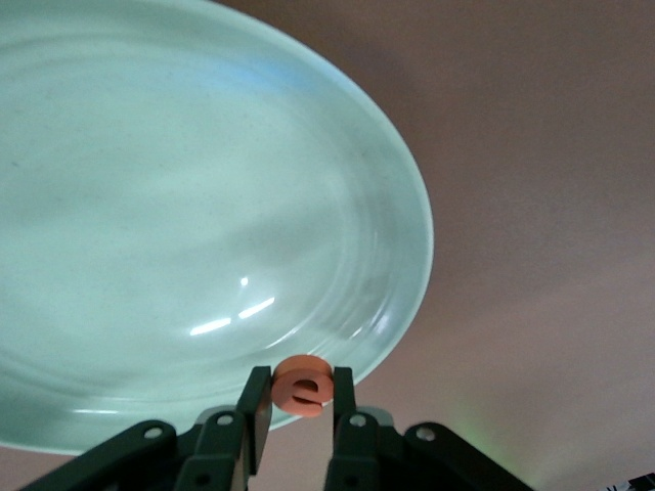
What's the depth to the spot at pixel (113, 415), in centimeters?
approx. 19 cm
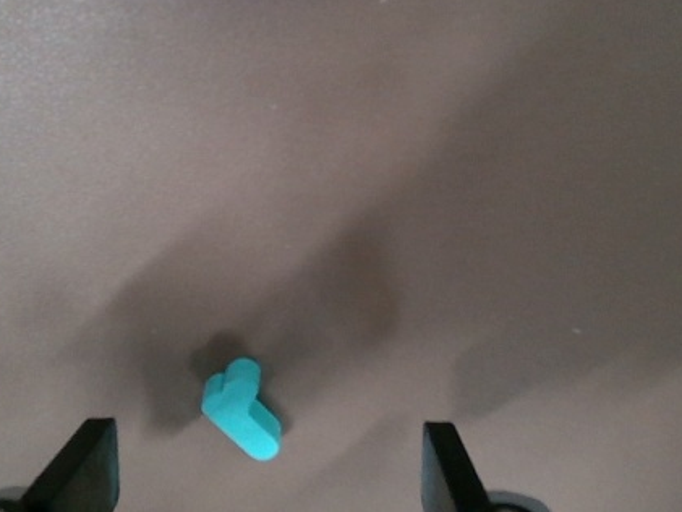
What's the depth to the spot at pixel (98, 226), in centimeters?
approx. 14 cm
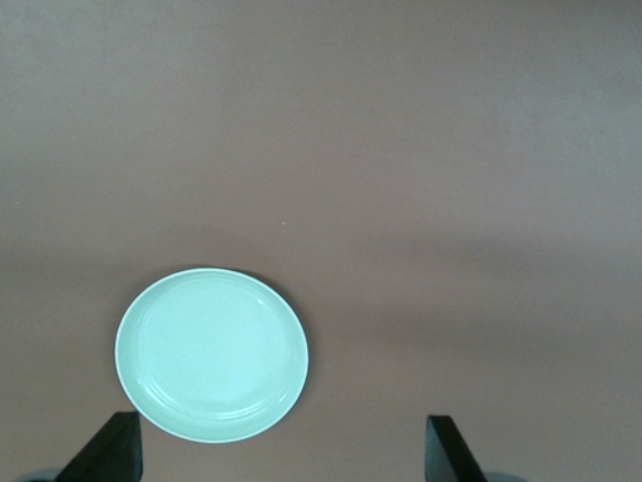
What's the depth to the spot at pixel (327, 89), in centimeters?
approx. 46 cm
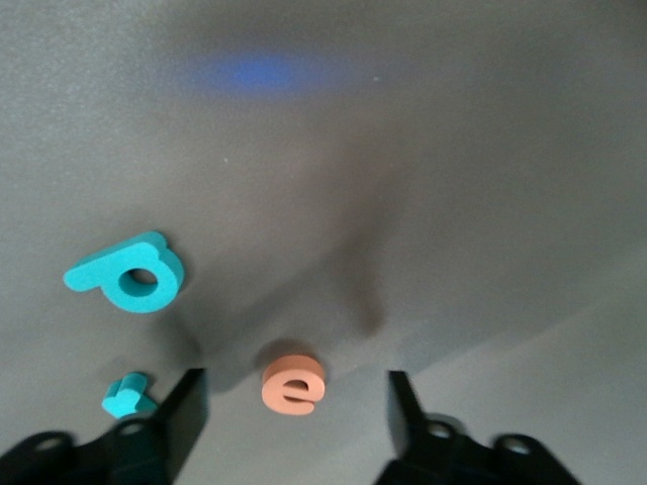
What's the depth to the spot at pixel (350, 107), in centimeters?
approx. 12 cm
